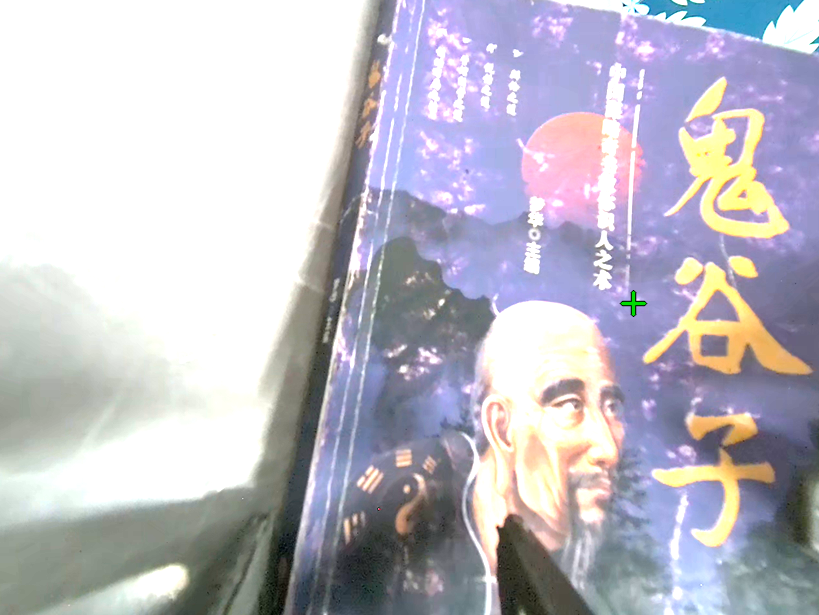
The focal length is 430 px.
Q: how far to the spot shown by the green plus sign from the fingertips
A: approx 3 inches
